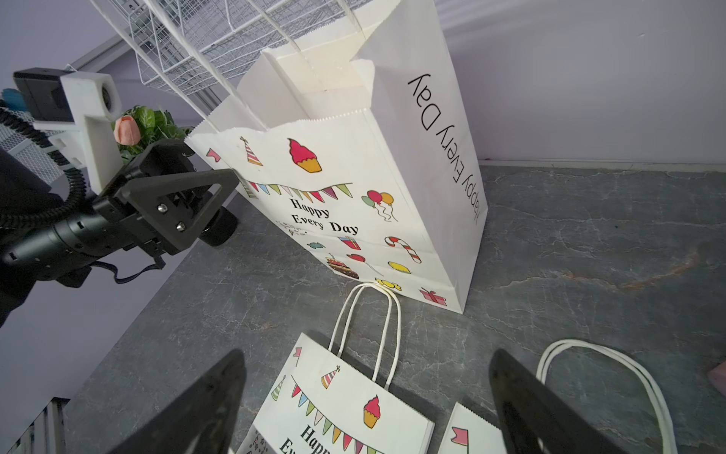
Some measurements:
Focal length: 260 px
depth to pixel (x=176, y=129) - 490 mm
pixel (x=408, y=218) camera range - 180 mm
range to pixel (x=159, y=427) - 63 mm
